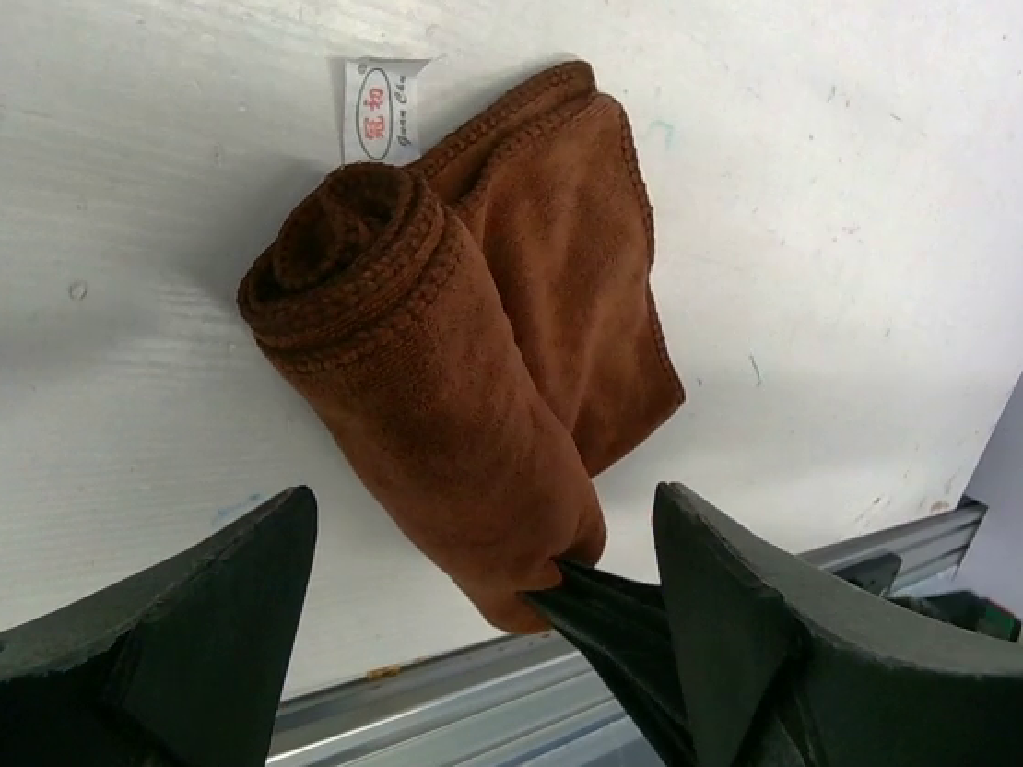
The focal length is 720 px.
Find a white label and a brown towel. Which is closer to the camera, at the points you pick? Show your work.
White label: at (380, 83), depth ≈ 19.5 cm
Brown towel: at (454, 303), depth ≈ 16.6 cm
Comparison: 16.6 < 19.5
Closer to the camera: brown towel
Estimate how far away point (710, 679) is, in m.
0.108
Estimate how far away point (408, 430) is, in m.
0.174
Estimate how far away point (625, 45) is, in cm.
23.9
